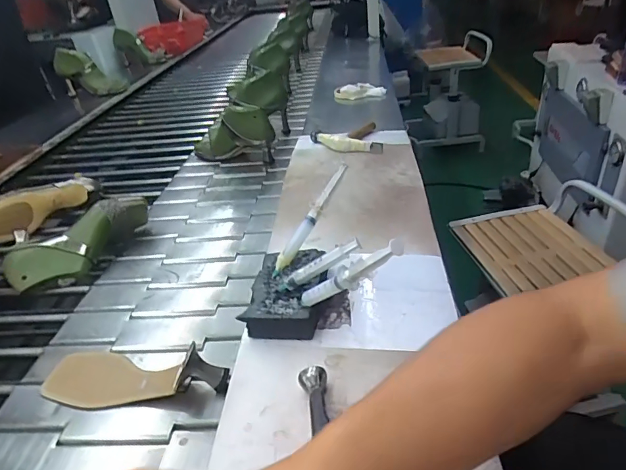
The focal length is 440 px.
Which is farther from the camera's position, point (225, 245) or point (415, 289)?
point (225, 245)

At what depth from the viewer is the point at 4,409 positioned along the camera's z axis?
1.789ft

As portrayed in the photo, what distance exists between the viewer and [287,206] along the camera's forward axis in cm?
77.9

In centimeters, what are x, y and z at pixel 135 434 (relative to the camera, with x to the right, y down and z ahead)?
(-19.3, 21.7, 49.6)

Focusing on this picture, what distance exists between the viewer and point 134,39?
2.111m

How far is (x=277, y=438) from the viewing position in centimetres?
40.6

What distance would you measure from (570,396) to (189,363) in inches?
15.15

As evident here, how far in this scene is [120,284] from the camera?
73.2 cm

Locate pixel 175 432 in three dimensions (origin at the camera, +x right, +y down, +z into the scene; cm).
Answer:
(-14.8, 21.3, 49.0)

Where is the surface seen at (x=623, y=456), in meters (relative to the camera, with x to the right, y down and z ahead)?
(0.332, 0.236, 0.456)

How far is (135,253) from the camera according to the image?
81.0cm

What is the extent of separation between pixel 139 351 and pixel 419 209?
0.463 meters

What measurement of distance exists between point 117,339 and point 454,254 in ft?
3.318

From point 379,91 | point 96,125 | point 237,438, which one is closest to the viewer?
point 237,438

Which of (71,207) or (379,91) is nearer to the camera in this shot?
(71,207)

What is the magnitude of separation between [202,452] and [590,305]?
1.273 ft

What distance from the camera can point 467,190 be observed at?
2179 millimetres

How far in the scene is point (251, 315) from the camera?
1.630ft

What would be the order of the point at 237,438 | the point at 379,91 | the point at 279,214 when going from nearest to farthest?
the point at 237,438 → the point at 279,214 → the point at 379,91

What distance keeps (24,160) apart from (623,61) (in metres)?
1.747

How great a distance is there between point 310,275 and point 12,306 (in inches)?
20.21

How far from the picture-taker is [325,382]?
43.6 centimetres

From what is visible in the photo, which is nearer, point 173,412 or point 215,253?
point 173,412
